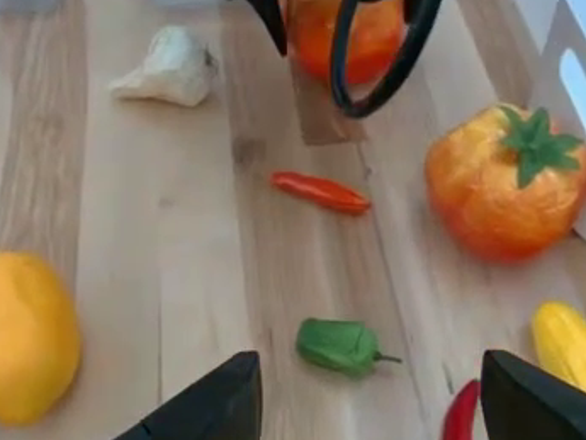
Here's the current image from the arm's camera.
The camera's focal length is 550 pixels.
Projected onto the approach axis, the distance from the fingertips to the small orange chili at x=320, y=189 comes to twenty-one centimetres.
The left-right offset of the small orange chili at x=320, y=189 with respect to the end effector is one centimetre to the left.
